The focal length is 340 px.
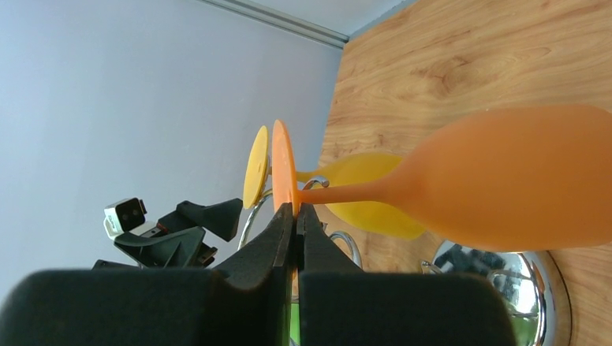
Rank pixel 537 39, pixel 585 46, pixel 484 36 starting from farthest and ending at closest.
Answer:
1. pixel 484 36
2. pixel 537 39
3. pixel 585 46

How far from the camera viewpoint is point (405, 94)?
0.537m

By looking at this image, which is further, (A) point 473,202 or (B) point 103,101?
(B) point 103,101

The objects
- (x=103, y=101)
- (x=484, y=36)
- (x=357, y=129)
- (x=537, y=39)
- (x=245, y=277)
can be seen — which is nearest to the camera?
(x=245, y=277)

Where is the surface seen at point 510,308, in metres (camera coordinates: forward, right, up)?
(0.282, 0.173, -0.114)

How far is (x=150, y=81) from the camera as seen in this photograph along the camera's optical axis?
0.775m

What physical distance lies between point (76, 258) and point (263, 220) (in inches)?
16.90

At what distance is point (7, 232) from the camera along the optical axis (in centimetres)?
73.1

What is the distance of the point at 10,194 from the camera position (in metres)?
0.725

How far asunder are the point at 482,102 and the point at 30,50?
33.73 inches

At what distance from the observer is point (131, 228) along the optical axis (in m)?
0.472

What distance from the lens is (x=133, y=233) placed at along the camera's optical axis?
1.524ft

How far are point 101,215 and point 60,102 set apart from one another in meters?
0.262

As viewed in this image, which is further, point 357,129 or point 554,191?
point 357,129

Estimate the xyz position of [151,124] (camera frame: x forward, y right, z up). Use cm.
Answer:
(78.7, -35.6, 11.3)

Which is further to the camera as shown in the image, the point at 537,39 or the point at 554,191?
the point at 537,39

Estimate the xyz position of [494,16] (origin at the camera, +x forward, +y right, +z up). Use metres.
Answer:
(0.388, 0.221, 0.184)

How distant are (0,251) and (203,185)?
0.434 m

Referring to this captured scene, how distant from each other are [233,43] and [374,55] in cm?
35.5

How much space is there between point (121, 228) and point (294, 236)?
0.435 metres

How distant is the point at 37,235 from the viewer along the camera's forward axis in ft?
2.451

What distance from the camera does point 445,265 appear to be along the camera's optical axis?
0.364 metres

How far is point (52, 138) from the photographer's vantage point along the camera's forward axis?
73.3 cm
